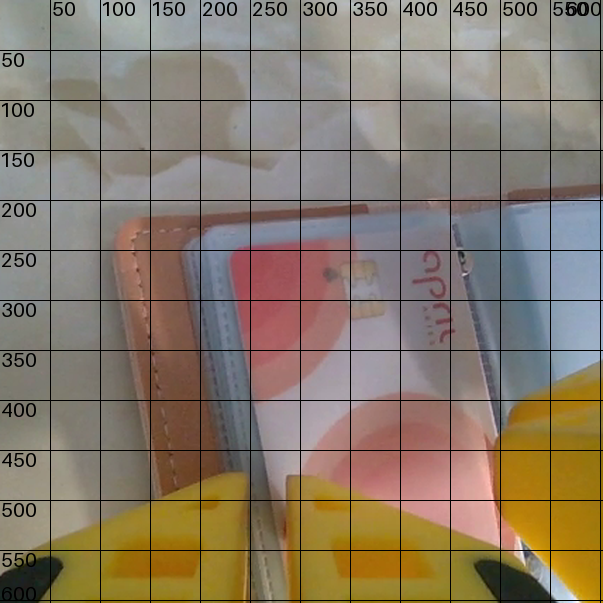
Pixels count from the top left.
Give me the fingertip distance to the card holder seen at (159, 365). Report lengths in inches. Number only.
1.2

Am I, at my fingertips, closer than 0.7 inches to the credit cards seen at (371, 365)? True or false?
false

